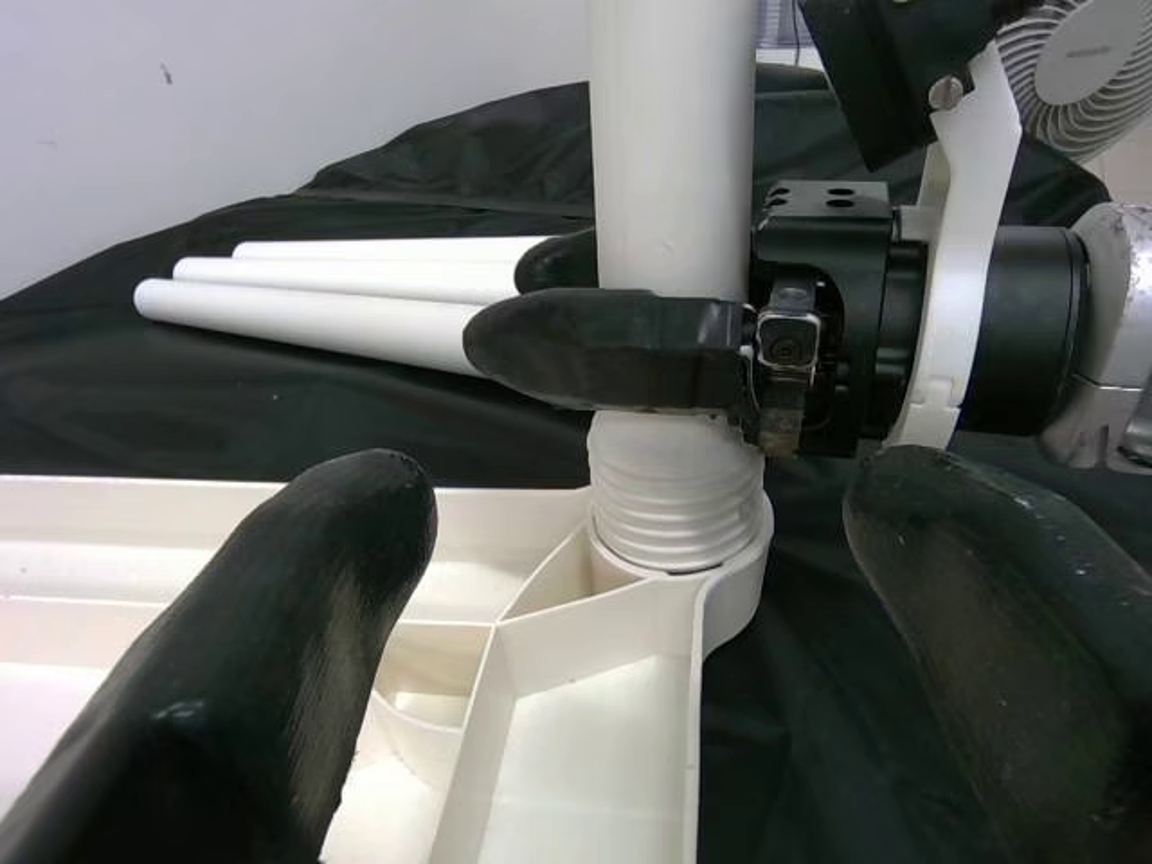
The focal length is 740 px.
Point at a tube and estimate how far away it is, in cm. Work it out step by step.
Location: (402, 332)
Edge pixels: (304, 345), (310, 291)
Span in the image = √((310 - 304)² + (345 - 291)²) = 54 px
Actual span ≈ 2.6 cm
Depth = focal length × actual span / span in the image = 740 × 2.6 / 54 = 35.6 cm
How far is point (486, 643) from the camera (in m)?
0.192
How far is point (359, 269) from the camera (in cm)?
36.3
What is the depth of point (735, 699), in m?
0.217
